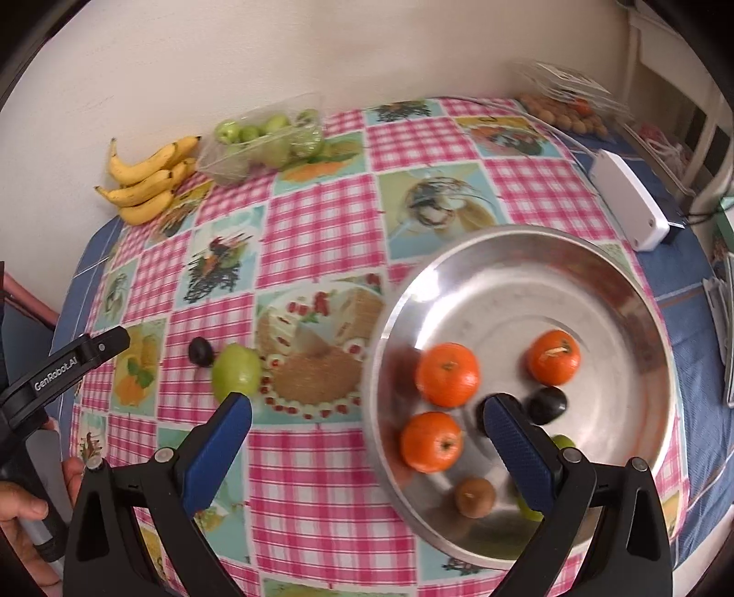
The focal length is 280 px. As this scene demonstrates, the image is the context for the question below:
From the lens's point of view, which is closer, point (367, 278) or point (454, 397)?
point (454, 397)

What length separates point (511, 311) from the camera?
0.616 feet

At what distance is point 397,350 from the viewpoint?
17.6 centimetres

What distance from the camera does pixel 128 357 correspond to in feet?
0.836

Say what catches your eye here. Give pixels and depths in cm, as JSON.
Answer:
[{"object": "green apple", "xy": [236, 372], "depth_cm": 18.4}]

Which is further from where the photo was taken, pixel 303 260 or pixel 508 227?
pixel 303 260

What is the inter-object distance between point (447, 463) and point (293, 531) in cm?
12.1

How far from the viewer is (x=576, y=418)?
146 mm

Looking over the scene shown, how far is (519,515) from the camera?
128 mm

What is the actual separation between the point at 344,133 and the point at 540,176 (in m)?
0.260

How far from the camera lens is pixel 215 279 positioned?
0.264m

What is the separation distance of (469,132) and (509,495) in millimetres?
379

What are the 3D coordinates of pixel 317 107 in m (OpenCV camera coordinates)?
(-0.071, -0.303, 0.324)

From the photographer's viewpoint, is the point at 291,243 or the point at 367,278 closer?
the point at 367,278

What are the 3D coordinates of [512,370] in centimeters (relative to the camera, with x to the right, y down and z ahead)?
(10.0, 3.8, 17.2)

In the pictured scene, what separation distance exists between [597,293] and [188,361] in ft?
1.195

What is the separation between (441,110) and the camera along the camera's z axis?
1.038 ft

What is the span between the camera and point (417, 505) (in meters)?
0.127
